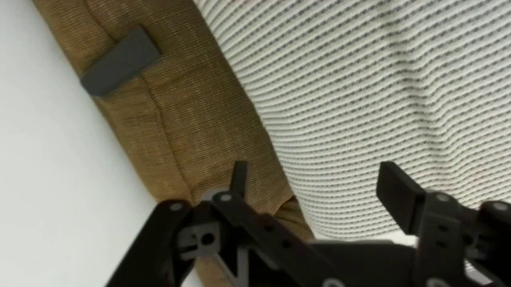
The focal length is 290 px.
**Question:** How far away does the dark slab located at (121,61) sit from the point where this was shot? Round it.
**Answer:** 43 cm

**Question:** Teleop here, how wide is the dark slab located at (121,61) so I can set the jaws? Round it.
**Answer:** 5 cm

